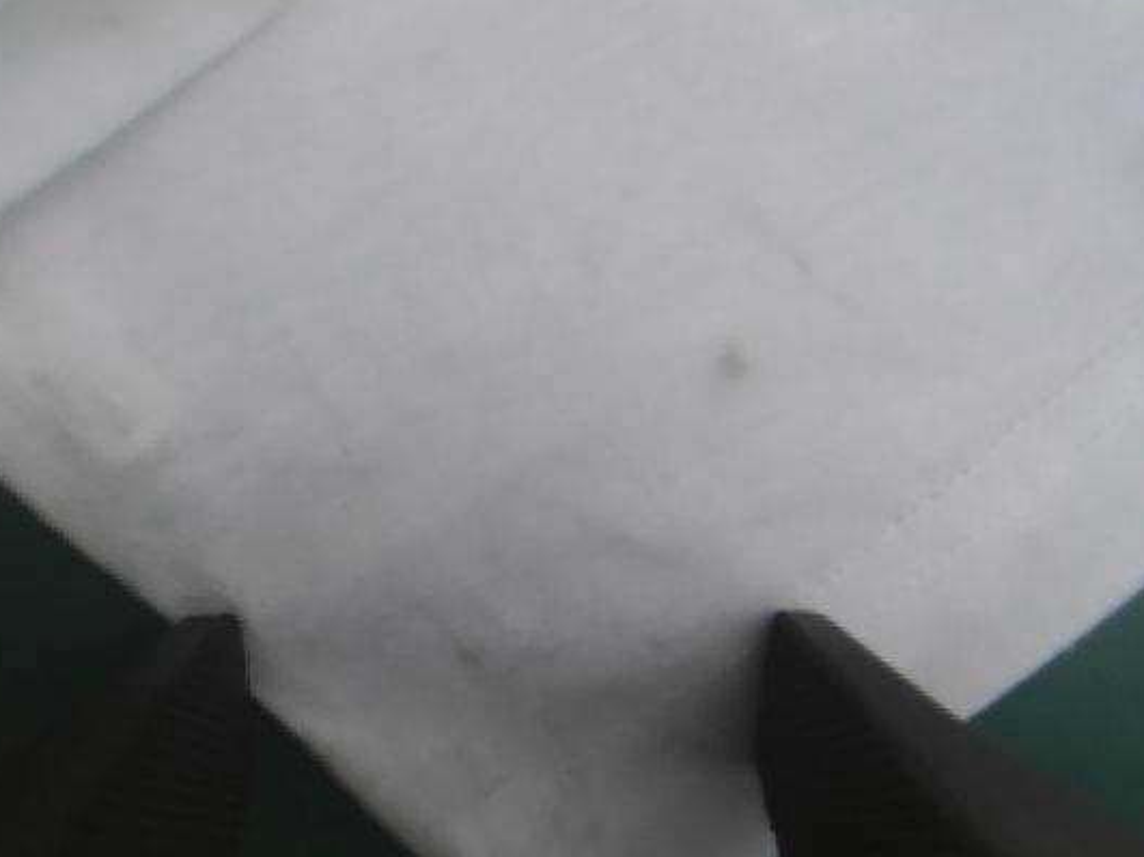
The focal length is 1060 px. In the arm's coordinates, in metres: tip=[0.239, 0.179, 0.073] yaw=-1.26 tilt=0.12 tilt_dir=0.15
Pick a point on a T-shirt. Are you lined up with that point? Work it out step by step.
T-shirt: pixel (548, 481)
Where the gripper would land: (494, 690)
Offset right in the image ≈ 0.005 m
Offset up in the image ≈ 0.027 m
Image right, in the arm's axes = (cos(yaw), sin(yaw)) = (cos(-1.26), sin(-1.26)) = (0.306, -0.952)
Image up, in the arm's axes = (-sin(yaw), cos(yaw)) = (0.952, 0.306)
Move = offset right * image right + offset up * image up = 0.005 * (0.306, -0.952) + 0.027 * (0.952, 0.306) = (0.027, 0.004) m
Target = tip + move = (0.239, 0.179) + (0.027, 0.004) = (0.266, 0.183) m
Length of the move = sqrt(0.027^2 + 0.004^2) = 0.027 m
Lined up (within 0.02 m)? 0.027 >= 0.02, so no
